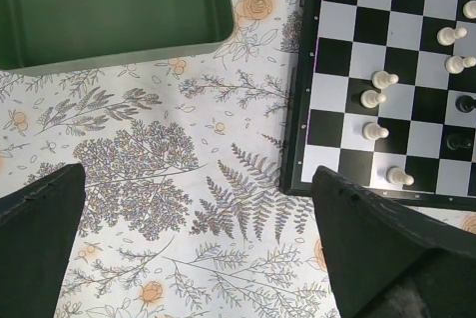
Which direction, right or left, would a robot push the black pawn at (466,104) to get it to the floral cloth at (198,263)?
left
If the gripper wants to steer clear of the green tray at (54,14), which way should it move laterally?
right
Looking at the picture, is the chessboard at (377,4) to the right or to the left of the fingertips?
right
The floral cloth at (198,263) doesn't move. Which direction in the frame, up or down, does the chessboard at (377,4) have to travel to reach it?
down
